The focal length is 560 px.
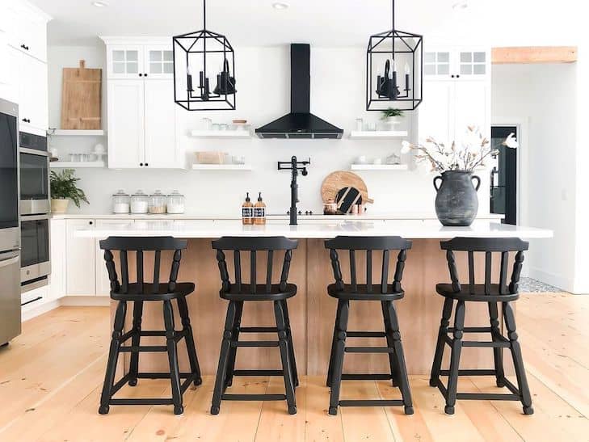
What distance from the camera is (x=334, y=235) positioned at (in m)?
2.97

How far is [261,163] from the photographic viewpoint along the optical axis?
20.6 feet

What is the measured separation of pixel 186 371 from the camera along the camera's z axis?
11.2 feet

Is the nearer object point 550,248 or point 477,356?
point 477,356

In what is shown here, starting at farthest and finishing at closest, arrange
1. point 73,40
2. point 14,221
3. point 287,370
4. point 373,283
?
1. point 73,40
2. point 14,221
3. point 373,283
4. point 287,370

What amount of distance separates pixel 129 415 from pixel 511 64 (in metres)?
5.57

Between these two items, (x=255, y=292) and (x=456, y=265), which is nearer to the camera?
(x=255, y=292)

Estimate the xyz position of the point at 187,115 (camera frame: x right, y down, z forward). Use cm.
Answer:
(-119, -117, 618)

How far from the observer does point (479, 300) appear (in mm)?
2800

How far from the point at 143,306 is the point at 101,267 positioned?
2478mm

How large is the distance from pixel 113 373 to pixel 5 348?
1719 millimetres

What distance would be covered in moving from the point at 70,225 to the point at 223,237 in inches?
134

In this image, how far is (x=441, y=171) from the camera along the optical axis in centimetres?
358

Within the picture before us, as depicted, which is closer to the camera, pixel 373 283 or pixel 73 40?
pixel 373 283

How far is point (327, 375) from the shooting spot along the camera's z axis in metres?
3.35

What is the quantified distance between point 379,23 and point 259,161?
195cm

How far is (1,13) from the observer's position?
4.49 meters

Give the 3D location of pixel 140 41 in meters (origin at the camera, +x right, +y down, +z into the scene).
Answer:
(-1.62, -1.90, 5.87)

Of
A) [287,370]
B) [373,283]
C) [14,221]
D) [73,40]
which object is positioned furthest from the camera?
[73,40]

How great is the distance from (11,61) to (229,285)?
3196mm

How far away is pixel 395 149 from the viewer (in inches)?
247

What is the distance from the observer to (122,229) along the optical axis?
316cm

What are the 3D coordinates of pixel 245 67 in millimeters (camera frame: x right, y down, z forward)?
(-557, -1735, 6273)
